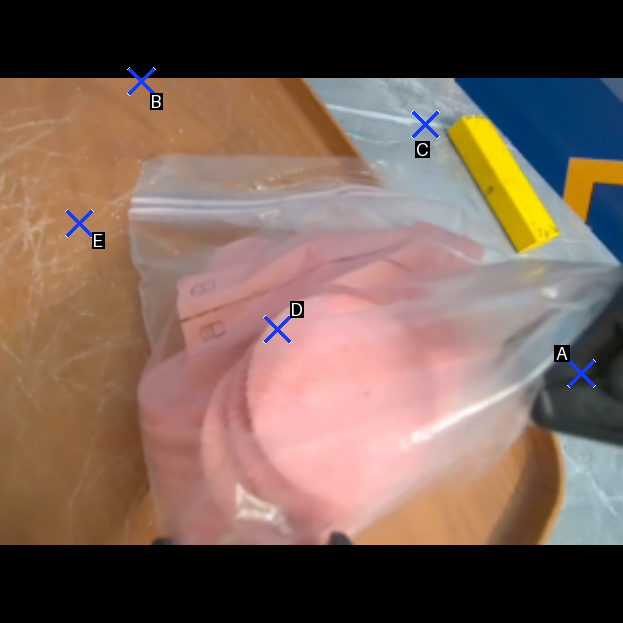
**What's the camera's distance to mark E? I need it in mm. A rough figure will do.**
154 millimetres

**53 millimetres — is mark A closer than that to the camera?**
no

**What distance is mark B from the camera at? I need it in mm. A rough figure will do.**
194 millimetres

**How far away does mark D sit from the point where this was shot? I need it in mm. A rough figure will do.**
107 millimetres

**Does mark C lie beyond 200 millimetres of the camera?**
yes

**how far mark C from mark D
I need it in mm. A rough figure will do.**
252 millimetres

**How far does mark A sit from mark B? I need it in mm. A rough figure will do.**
193 millimetres

